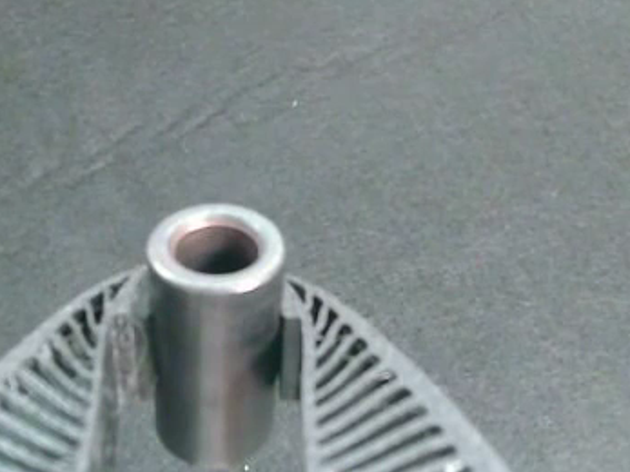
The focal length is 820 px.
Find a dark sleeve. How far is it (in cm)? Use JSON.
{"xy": [211, 369], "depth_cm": 11.6}
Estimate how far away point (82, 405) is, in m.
0.10
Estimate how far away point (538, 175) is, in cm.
29.7
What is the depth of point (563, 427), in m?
0.25
